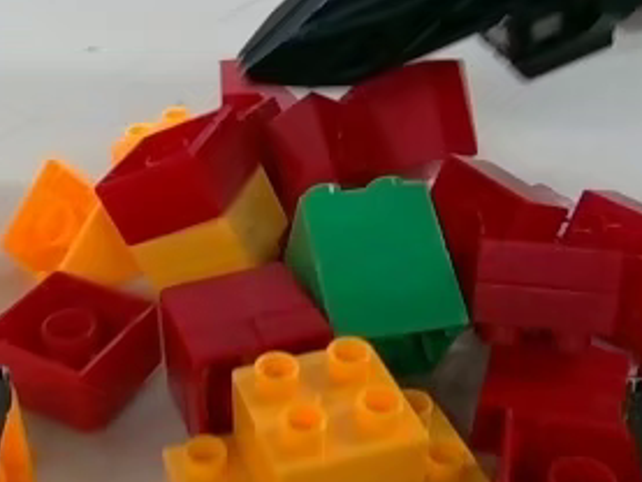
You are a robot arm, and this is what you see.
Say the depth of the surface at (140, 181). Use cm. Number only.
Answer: 22.6
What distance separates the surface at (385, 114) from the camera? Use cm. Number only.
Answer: 24.9
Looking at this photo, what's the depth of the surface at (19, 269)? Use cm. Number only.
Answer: 26.1
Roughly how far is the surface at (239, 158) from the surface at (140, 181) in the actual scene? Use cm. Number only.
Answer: 2.7
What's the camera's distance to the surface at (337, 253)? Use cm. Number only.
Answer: 20.8
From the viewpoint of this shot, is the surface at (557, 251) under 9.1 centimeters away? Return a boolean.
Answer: false
